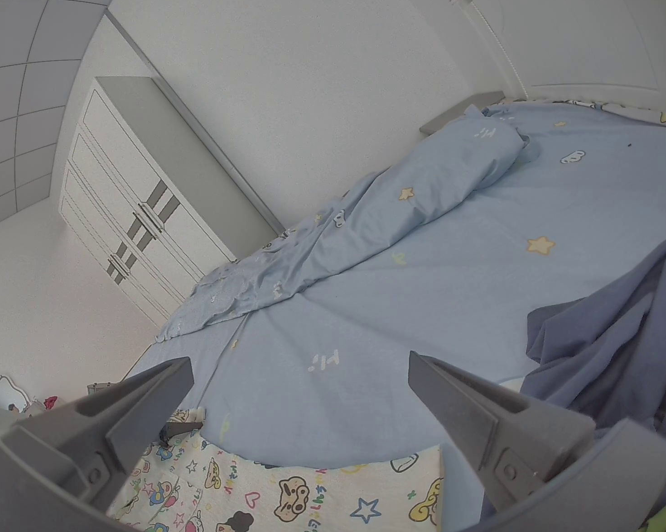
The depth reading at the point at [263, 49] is one hundred one centimetres.
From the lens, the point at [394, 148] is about one hundred thirty centimetres away.
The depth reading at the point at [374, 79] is one hundred nine centimetres.
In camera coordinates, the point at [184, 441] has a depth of thirty centimetres.
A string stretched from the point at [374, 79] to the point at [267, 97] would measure sixty-five centimetres.
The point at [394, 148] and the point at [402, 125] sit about fifteen centimetres from each other.
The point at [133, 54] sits ninety-four centimetres from the camera.
